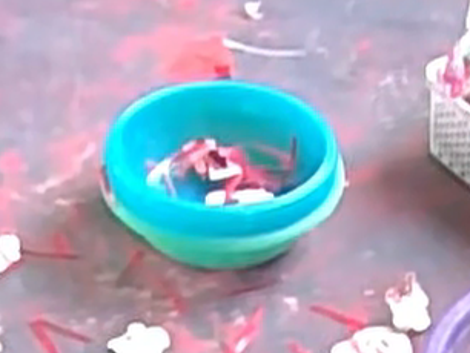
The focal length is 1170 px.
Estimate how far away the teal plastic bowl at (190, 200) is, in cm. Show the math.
Edge pixels: (100, 173), (346, 173)
True span: about 25.4 cm
Span in the image = 346 - 100 = 246 px
Depth = focal length * true span / span in the image = 1170 * 25.4 / 246 = 120.8 cm
